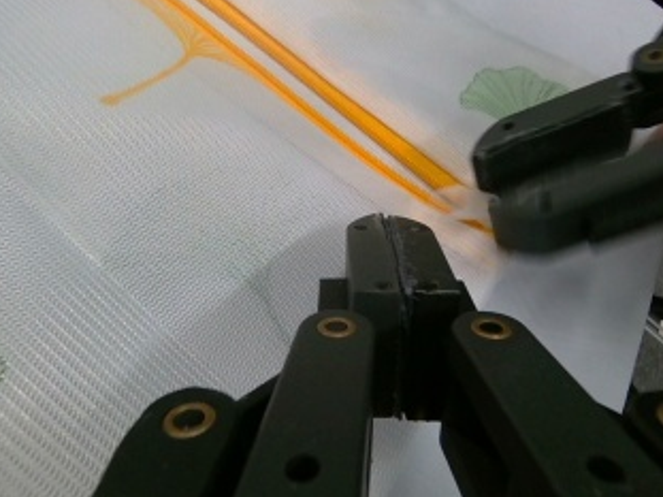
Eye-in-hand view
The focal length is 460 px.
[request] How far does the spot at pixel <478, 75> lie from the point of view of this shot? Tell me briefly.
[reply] It's roughly 7 inches from the lens.
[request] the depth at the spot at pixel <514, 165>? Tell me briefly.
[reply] Maybe 5 inches.
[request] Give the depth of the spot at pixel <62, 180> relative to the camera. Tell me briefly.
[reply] Somewhere near 4 inches.
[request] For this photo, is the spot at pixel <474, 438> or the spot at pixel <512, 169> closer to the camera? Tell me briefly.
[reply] I'd say the spot at pixel <474, 438>.
